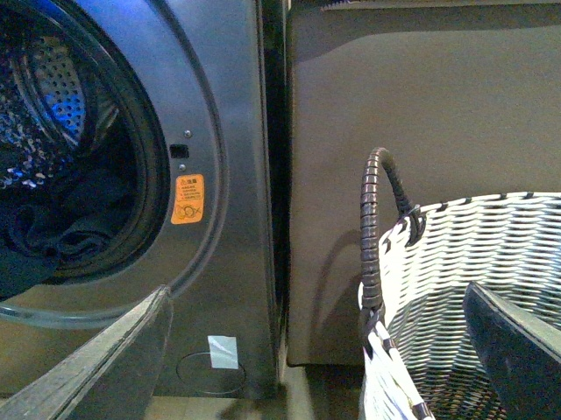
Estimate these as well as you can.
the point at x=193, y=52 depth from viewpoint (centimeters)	30.7
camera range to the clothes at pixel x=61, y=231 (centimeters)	44.0
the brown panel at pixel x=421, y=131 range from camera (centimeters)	35.0
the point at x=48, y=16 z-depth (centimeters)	30.2
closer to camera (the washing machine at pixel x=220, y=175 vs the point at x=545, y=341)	point at x=545, y=341
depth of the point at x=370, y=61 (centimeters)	32.1
